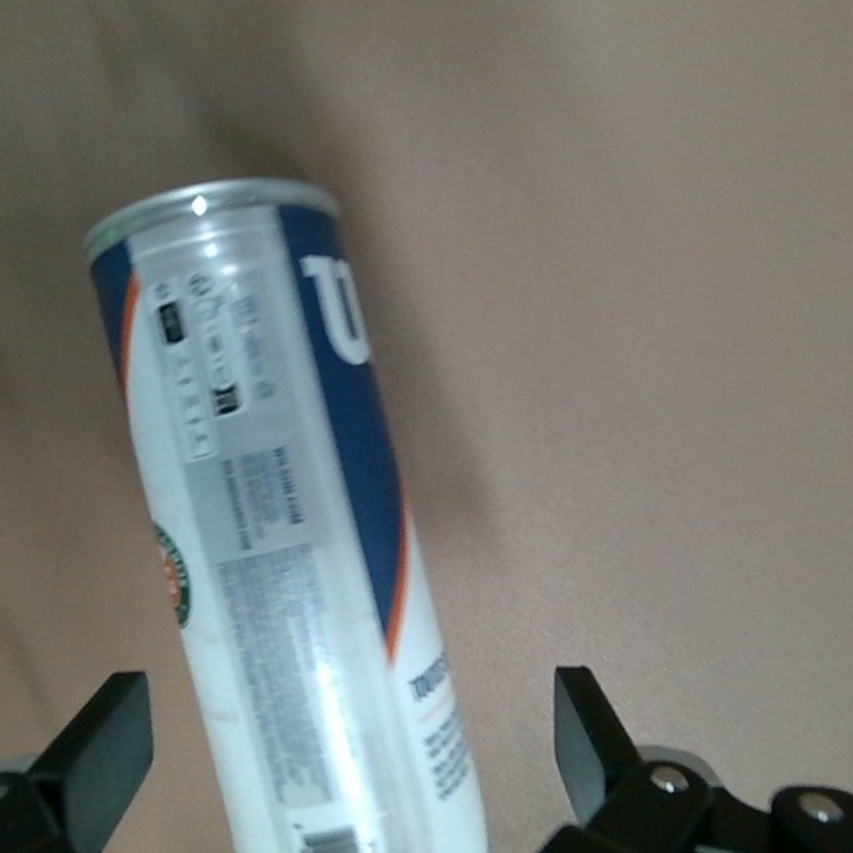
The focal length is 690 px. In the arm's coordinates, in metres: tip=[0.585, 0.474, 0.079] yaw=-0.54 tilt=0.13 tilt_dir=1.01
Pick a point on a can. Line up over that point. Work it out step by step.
Can: pixel (292, 587)
Spot straight below the gripper: (353, 675)
Offset right in the image ≈ -0.014 m
Offset up in the image ≈ 0.022 m
Image right, in the arm's axes = (cos(yaw), sin(yaw)) = (cos(-0.54), sin(-0.54)) = (0.858, -0.514)
Image up, in the arm's axes = (-sin(yaw), cos(yaw)) = (0.514, 0.858)
Move = offset right × image right + offset up × image up = -0.014 × (0.858, -0.514) + 0.022 × (0.514, 0.858) = (-0.001, 0.026) m
New position = tip + move = (0.585, 0.474) + (-0.001, 0.026) = (0.584, 0.500) m
Length of the move = √((-0.001)² + 0.026²) = 0.026 m
Lined up before moving (within 0.02 m)? 0.026 ≥ 0.02, so no
